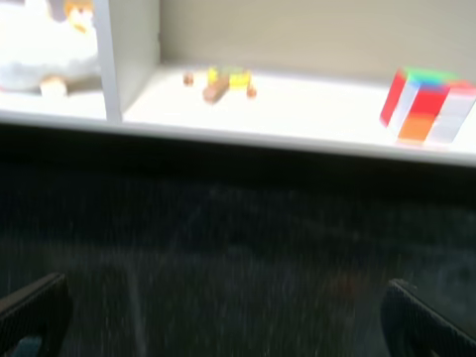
end effector lateral offset to the multicoloured cube at (426,103):
16.5 cm right
the small wooden toy at (220,81) horizontal offset from tool tip:
1.2 cm left
jaw tips to the multicoloured cube at (426,103) forward along the gripper's axis:
20.1 cm
tool tip to the small wooden toy at (220,81) along axis:
28.5 cm
